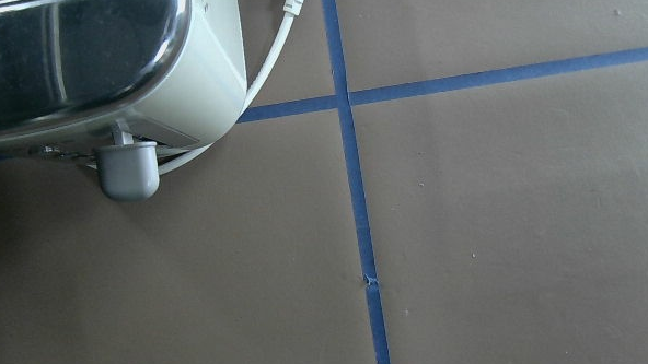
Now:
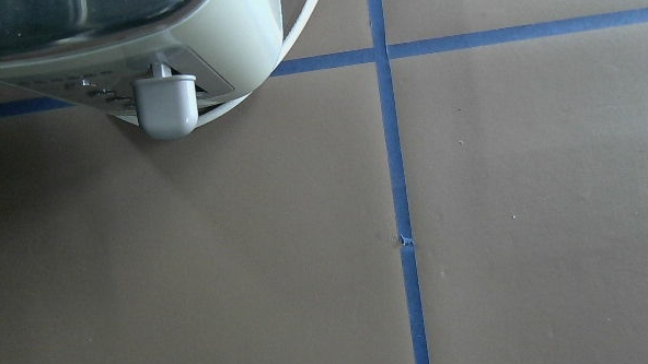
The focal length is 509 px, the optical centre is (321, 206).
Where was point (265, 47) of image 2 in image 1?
[228, 100]
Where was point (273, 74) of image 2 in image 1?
[238, 121]
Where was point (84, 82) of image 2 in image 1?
[47, 148]
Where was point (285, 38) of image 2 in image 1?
[249, 88]
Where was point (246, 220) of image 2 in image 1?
[214, 263]
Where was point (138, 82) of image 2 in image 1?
[100, 149]
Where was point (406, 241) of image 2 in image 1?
[371, 280]
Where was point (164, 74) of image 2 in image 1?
[125, 142]
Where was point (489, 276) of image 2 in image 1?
[452, 313]
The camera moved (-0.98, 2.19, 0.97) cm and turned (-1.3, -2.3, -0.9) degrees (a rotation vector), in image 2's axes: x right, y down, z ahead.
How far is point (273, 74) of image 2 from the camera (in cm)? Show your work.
Same point in image 1: (238, 121)
Lens distortion: small
Corrected for the turn = (238, 121) rotated by (1.3, 2.3, 0.9) degrees = (260, 108)
Disparity in y = 108 − 74 = 34 px
Pixels from centre = 108 − 206 = -98 px
Depth = (focal length × move down − pixels from centre × move ahead) / disparity = (509 × 2.19 − (-98) × 0.97) / 34 = (1114.71 − (-95.06)) / 34 = 1209.77 / 34 = 35.6 cm
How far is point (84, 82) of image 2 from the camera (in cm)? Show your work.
Same point in image 1: (47, 148)
Lens distortion: small
Corrected for the turn = (47, 148) rotated by (1.3, 2.3, 0.9) degrees = (73, 134)
Disparity in y = 134 − 82 = 52 px
Pixels from centre = 134 − 206 = -72 px
Depth = (focal length × move down − pixels from centre × move ahead) / disparity = (509 × 2.19 − (-72) × 0.97) / 52 = (1114.71 − (-69.84)) / 52 = 1184.55 / 52 = 22.8 cm
